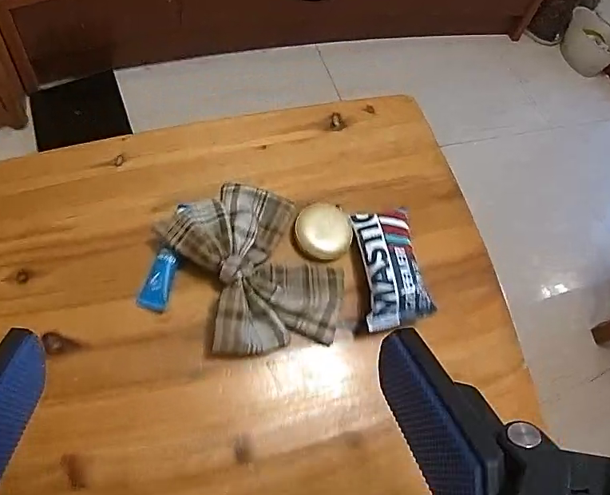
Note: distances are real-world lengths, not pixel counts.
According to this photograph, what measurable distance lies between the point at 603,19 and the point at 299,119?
1.58 m

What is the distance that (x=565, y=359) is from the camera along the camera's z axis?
1182 millimetres

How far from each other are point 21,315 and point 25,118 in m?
0.94

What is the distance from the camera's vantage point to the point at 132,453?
33.8cm

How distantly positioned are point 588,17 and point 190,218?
1738mm

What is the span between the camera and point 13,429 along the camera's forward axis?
0.277ft

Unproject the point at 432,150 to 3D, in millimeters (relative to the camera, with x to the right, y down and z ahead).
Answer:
(138, -99, 503)

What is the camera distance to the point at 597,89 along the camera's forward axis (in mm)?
1647

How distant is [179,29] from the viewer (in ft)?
3.68

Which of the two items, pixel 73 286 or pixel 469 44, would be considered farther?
pixel 469 44

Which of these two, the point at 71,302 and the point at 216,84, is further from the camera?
the point at 216,84

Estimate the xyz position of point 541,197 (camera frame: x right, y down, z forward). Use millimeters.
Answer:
(722, -130, 1355)

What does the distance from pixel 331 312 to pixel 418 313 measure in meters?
0.08

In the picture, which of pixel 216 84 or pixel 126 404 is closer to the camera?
pixel 126 404

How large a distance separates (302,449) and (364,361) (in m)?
0.09

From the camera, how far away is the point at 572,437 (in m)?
1.12

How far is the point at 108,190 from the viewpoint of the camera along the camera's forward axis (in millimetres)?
412

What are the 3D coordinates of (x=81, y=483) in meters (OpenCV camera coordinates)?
(-0.161, 0.187, 0.318)

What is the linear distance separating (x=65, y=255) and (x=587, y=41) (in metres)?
1.86

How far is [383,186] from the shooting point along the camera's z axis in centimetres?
47.3

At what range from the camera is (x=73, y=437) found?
330 millimetres
